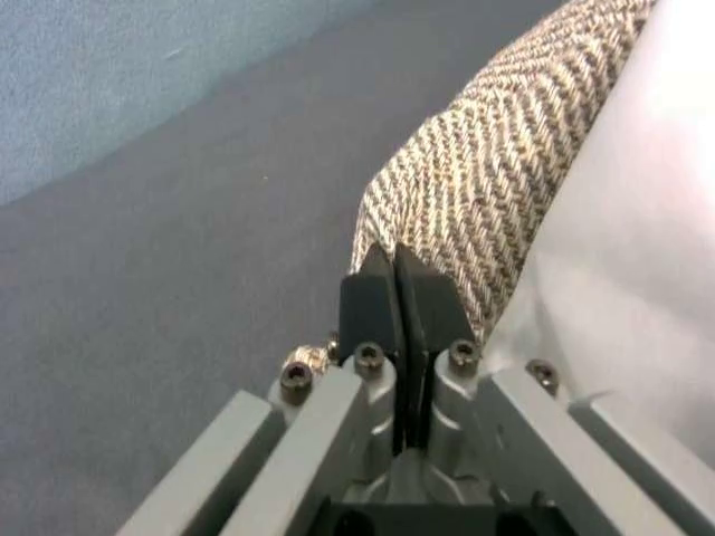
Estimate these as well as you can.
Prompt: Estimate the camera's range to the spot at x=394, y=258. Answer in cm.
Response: Depth: 13.3 centimetres.

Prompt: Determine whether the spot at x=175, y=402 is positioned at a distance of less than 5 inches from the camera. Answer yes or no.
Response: no

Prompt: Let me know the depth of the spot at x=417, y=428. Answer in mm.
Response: Looks like 101 millimetres.

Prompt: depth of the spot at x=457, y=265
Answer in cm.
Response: Somewhere near 14.0 centimetres.

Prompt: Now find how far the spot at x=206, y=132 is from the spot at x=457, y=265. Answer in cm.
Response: Somewhere around 23.3 centimetres.

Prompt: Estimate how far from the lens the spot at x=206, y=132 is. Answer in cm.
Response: It's 29.0 centimetres away.

